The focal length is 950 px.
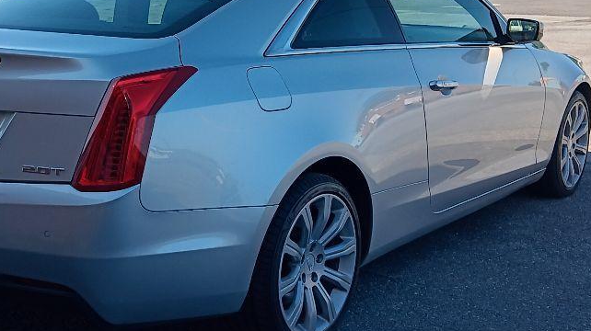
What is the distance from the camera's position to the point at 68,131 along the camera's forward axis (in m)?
3.05

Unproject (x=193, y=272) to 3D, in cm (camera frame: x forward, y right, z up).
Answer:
(325, -35, -37)

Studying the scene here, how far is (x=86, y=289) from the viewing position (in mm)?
3077

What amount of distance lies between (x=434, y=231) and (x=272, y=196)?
68.7 inches

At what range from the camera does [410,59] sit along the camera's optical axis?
172 inches

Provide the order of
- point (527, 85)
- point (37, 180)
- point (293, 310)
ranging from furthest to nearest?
point (527, 85) > point (293, 310) > point (37, 180)

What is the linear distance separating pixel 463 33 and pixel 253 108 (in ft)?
6.45

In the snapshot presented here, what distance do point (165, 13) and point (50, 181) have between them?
921 mm

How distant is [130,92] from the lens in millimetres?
3083

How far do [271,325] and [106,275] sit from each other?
31.0 inches

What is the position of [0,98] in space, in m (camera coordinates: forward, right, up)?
(3.11, -0.98, 0.22)

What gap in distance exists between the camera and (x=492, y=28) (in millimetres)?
5304

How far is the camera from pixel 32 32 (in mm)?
3542

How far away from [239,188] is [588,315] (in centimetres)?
186

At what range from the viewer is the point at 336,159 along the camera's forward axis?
3.84 metres

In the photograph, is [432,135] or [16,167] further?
[432,135]

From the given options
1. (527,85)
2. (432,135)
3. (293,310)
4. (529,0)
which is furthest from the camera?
(529,0)

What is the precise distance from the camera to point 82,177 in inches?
119

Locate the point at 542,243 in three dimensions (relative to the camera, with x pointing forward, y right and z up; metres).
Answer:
(5.35, 1.36, -0.43)

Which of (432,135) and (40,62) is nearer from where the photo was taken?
(40,62)

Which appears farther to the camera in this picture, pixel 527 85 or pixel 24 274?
pixel 527 85

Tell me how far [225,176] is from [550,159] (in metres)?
3.25

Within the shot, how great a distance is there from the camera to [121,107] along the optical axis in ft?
10.0
